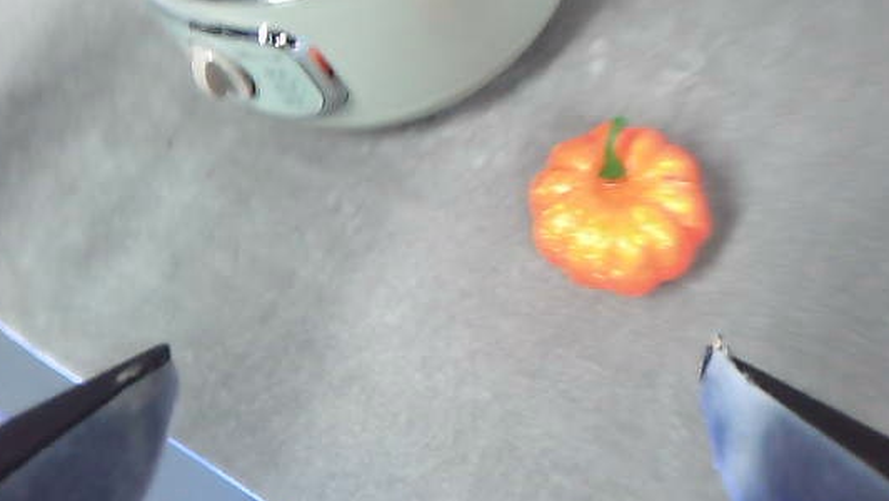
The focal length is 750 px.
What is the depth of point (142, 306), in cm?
45.2
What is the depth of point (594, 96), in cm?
42.3
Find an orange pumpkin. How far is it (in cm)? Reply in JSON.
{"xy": [619, 209], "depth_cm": 33.6}
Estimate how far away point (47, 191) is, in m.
0.511
